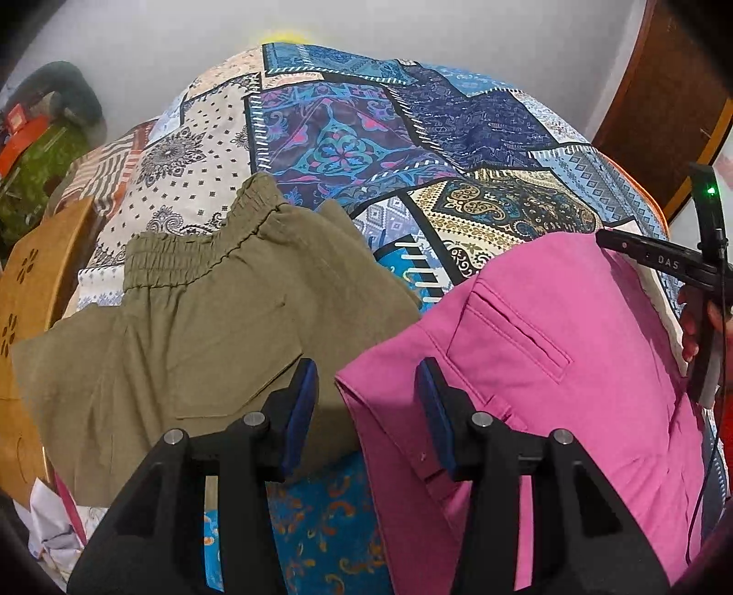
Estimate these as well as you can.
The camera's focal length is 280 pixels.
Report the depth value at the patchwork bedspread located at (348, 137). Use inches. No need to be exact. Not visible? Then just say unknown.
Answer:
11 in
